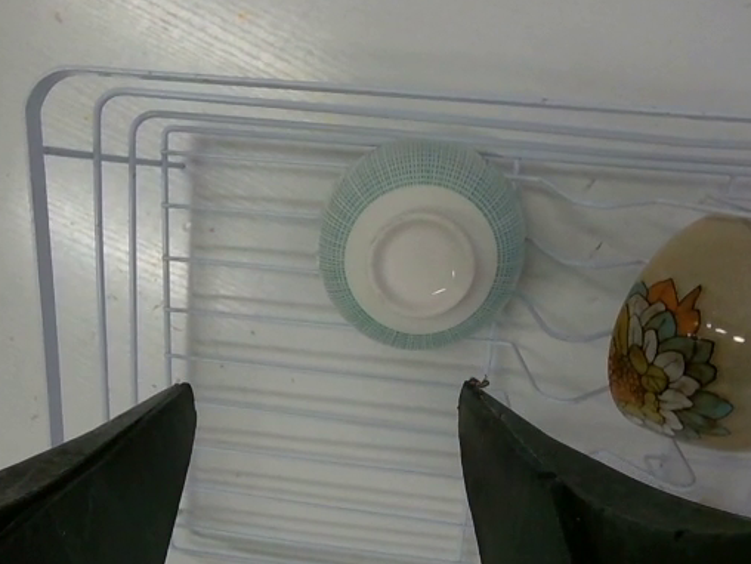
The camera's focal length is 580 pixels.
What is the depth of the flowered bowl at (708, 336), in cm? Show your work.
True size ≈ 9.9 cm
Opposite edges: (707, 218), (707, 444)
Size in pixels = 444 - 218 = 226 px
Distance from the camera = focal length * true size / size in pixels = 580 * 9.9 / 226 = 25.4 cm
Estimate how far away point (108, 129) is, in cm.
34.2
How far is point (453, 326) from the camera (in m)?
0.28
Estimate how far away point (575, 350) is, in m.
0.35
